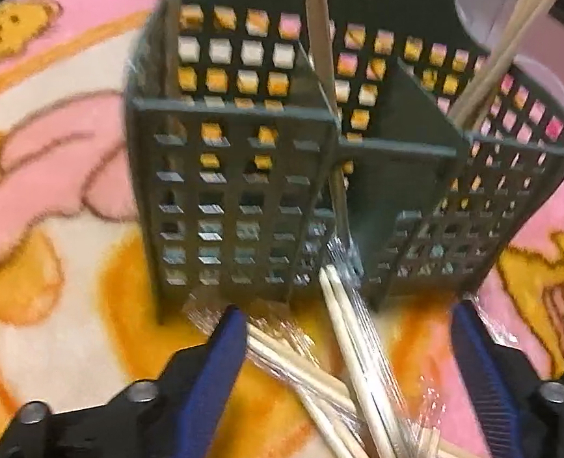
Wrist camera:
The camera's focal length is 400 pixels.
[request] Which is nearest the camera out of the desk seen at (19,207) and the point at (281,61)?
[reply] The point at (281,61) is closer.
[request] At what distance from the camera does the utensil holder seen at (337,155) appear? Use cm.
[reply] It's 12.7 centimeters away.
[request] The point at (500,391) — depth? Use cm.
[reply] Depth: 7.5 centimeters.
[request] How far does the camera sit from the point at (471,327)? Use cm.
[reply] Depth: 10.1 centimeters.
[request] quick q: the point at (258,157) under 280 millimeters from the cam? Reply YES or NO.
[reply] YES.
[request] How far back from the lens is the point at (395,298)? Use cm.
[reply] It's about 20.8 centimeters away.
